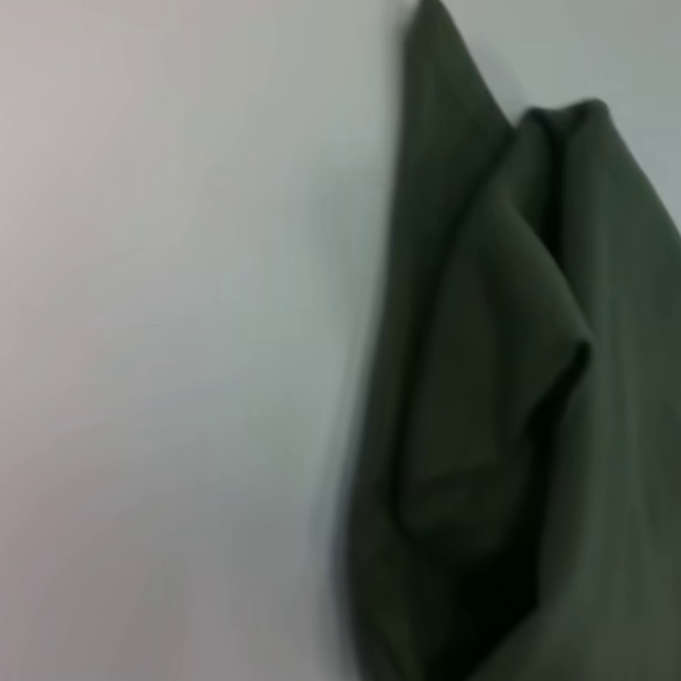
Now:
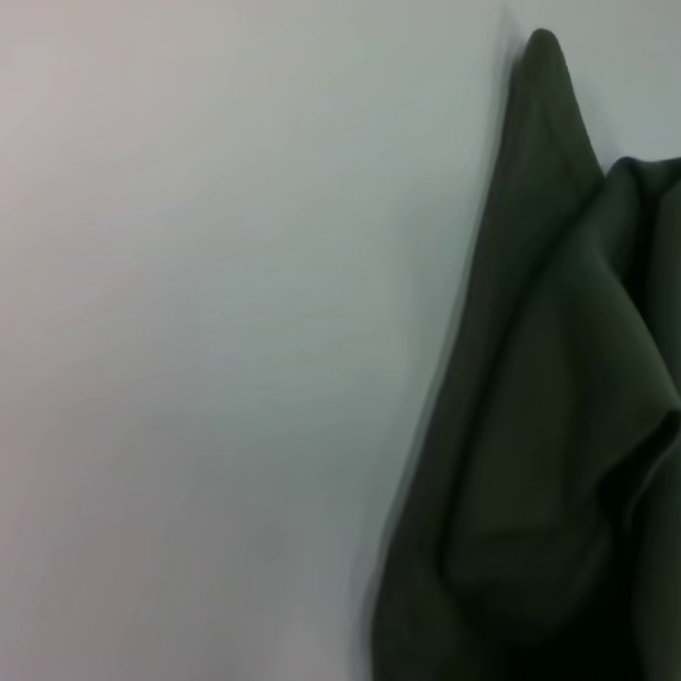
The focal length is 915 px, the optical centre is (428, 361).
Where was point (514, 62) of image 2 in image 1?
[405, 32]
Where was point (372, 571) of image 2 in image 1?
[329, 529]
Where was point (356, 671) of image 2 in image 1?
[325, 619]
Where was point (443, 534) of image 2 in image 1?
[393, 486]
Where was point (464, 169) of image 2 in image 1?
[369, 144]
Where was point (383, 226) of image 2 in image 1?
[294, 211]
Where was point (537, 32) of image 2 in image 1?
[423, 0]
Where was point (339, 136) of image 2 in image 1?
[237, 133]
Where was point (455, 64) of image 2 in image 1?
[345, 45]
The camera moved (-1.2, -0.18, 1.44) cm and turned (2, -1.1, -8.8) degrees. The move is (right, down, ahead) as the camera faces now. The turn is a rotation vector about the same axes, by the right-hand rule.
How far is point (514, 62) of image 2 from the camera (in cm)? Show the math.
Same point in image 1: (405, 32)
Lens distortion: small
Corrected for the turn = (405, 32) rotated by (-2, 1.1, 8.8) degrees = (470, 69)
Shift in x = 470 − 514 = -44 px
Pixels from centre = 470 − 428 = 42 px
Depth = (focal length × move right − pixels from centre × move ahead) ÷ shift = (915 × (-1.2) − 42 × 1.44) ÷ (-44) = (-1098 − 60.48) ÷ (-44) = -1158.48 ÷ (-44) = 26.3 cm
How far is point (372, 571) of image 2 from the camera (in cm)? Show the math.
Same point in image 1: (329, 529)
Lens distortion: small
Corrected for the turn = (329, 529) rotated by (-2, 1.1, 8.8) degrees = (319, 546)
Shift in x = 319 − 372 = -53 px
Pixels from centre = 319 − 428 = -109 px
Depth = (focal length × move right − pixels from centre × move ahead) ÷ shift = (915 × (-1.2) − (-109) × 1.44) ÷ (-53) = (-1098 − (-156.96)) ÷ (-53) = -941.04 ÷ (-53) = 17.8 cm
